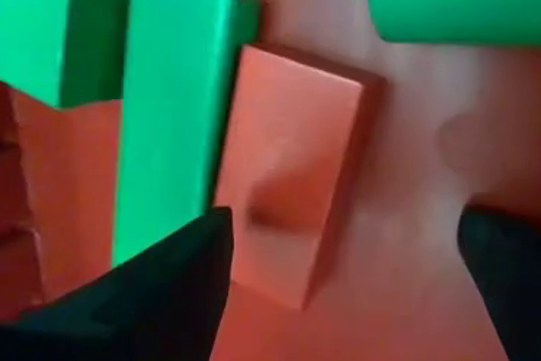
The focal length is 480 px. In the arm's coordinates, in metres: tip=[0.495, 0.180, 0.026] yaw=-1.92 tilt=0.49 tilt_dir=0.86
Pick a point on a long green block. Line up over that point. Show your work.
Long green block: at (169, 108)
Where the gripper would land: (385, 213)
Error right in the picture ≈ -0.049 m
Error up in the picture ≈ 0.027 m
Picture right, in the arm's axes = (cos(yaw), sin(yaw)) = (cos(-1.92), sin(-1.92)) = (-0.342, -0.940)
Picture up, in the arm's axes = (-sin(yaw), cos(yaw)) = (0.940, -0.342)
Move = error right · picture right + error up · picture up = -0.049 · (-0.342, -0.940) + 0.027 · (0.940, -0.342) = (0.042, 0.037) m
Goal = tip + move = (0.495, 0.180) + (0.042, 0.037) = (0.537, 0.217) m
Distance to move = √(0.042² + 0.037²) = 0.056 m
Lined up to begin with (within 0.02 m)? 0.056 ≥ 0.02, so no
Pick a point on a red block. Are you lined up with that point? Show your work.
Red block: at (294, 173)
Where the gripper would land: (385, 213)
Error right in the picture ≈ -0.016 m
Error up in the picture ≈ 0.013 m
Picture right, in the arm's axes = (cos(yaw), sin(yaw)) = (cos(-1.92), sin(-1.92)) = (-0.342, -0.940)
Picture up, in the arm's axes = (-sin(yaw), cos(yaw)) = (0.940, -0.342)
Move = error right · picture right + error up · picture up = -0.016 · (-0.342, -0.940) + 0.013 · (0.940, -0.342) = (0.018, 0.011) m
Goal = tip + move = (0.495, 0.180) + (0.018, 0.011) = (0.513, 0.191) m
Distance to move = √(0.018² + 0.011²) = 0.021 m
Lined up (within 0.02 m)? 0.021 ≥ 0.02, so no
